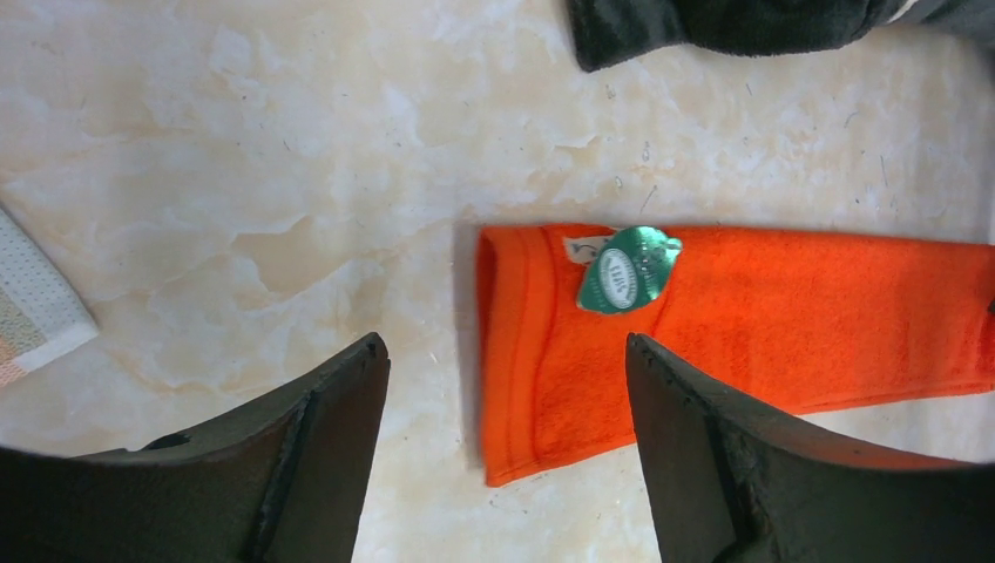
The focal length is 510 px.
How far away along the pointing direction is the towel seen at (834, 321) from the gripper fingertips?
Approximately 120 millimetres.
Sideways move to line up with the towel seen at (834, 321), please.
Roughly 225 millimetres to the right.
